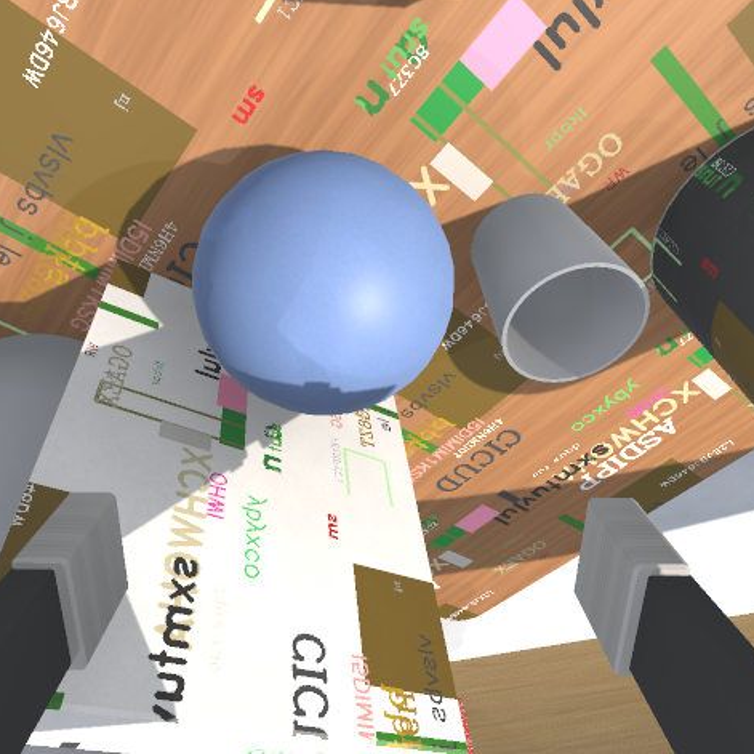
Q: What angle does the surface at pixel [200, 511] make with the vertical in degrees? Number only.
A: 0
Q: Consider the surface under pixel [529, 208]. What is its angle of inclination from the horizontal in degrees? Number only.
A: 86
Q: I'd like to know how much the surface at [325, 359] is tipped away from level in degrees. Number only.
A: 8
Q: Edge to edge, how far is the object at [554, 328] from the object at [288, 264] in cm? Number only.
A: 1.4
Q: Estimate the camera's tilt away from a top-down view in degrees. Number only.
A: 42
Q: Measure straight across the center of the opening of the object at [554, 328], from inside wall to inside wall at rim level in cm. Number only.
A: 3.7
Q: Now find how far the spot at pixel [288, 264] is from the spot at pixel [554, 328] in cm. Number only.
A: 10.0
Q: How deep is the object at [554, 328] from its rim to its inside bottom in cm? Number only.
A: 4.4
